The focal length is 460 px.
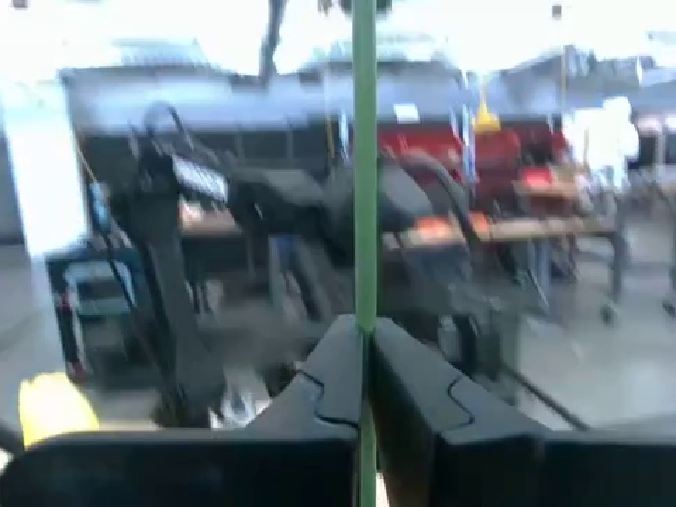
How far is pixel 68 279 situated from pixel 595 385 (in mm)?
2928

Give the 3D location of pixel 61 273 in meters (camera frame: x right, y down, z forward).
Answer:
(-1.510, 0.112, 2.422)

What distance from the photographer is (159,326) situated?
22.47 inches

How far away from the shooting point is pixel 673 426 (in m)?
2.13

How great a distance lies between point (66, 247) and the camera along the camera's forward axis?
2442 mm

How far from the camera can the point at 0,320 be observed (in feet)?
12.30

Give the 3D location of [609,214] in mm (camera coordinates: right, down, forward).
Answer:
(2043, -291, 3468)

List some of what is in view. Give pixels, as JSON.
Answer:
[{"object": "thin green stem", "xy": [364, 211]}]

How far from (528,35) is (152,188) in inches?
183.24

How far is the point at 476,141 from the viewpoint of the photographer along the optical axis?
409.2 centimetres

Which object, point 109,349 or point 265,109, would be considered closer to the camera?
point 109,349

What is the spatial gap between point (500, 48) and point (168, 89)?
312.3 cm

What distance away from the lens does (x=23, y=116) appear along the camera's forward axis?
13.669 feet

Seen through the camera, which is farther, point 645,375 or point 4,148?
point 4,148

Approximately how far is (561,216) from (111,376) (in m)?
3.43

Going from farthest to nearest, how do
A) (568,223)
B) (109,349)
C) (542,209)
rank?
(542,209) > (568,223) > (109,349)

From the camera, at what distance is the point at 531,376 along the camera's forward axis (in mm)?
2639

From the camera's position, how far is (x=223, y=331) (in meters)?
2.86
